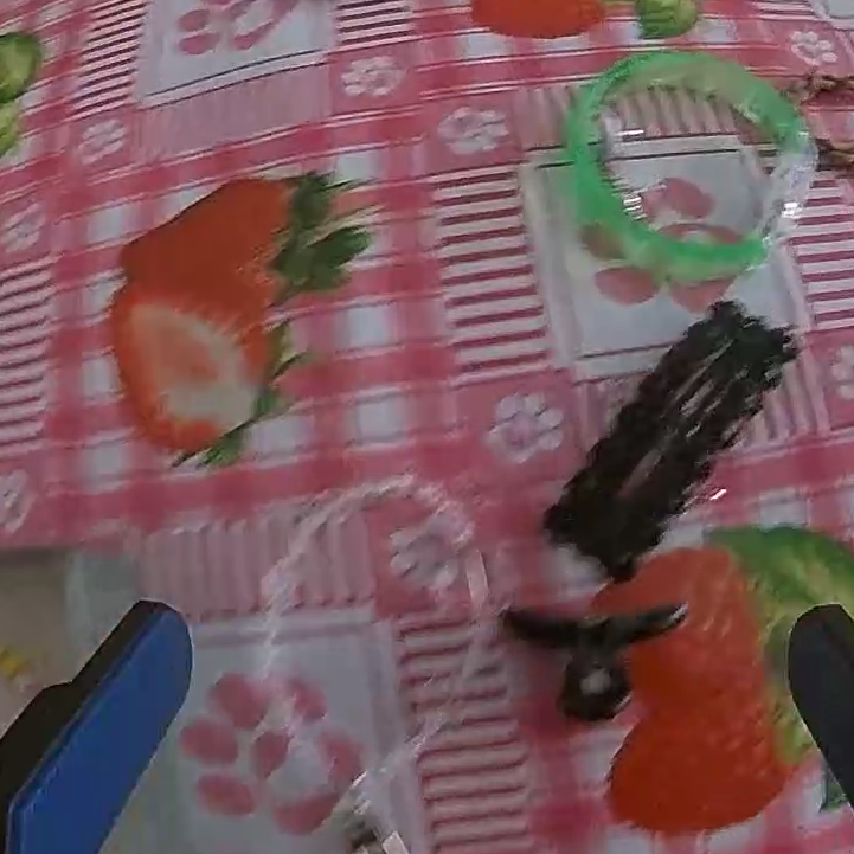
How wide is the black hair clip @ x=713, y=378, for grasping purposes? Just about 1.1 inches.
